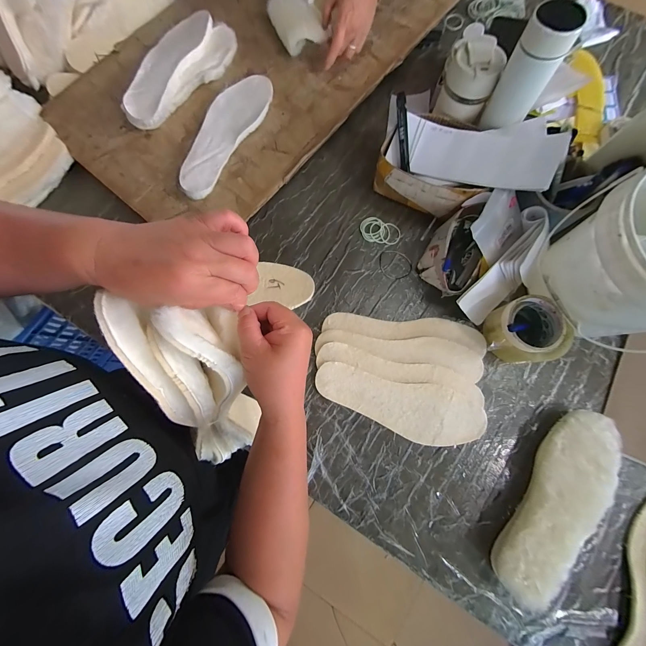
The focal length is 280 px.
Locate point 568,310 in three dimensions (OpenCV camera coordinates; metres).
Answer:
(0.376, -0.019, 0.425)

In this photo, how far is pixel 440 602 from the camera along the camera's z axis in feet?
3.528

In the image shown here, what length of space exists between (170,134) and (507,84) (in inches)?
23.65

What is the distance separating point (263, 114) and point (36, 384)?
22.90 inches

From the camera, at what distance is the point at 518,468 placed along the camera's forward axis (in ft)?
1.441

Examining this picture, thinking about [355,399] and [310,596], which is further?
[310,596]

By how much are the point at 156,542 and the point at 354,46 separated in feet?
2.616

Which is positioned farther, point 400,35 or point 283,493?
point 400,35

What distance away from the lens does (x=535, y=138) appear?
0.424m

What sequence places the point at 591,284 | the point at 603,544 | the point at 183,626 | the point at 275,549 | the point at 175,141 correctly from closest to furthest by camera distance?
1. the point at 183,626
2. the point at 275,549
3. the point at 591,284
4. the point at 603,544
5. the point at 175,141

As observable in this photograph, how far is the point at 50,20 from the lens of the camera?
55.8cm

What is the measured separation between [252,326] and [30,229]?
19.7 cm

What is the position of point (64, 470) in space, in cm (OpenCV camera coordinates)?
(-18.2, 10.4, 19.6)

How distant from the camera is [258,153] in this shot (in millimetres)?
556

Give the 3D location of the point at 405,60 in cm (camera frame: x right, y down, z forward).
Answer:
(17.5, -55.7, 58.9)

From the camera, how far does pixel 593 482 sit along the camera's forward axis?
390mm

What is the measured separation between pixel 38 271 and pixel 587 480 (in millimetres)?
690

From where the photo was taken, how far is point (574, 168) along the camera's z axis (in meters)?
0.442

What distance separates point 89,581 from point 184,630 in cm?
8.3

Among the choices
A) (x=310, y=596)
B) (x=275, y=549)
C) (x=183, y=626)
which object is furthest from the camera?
(x=310, y=596)

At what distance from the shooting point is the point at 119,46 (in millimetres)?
586

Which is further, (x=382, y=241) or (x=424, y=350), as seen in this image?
(x=382, y=241)

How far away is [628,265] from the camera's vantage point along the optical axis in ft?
1.045
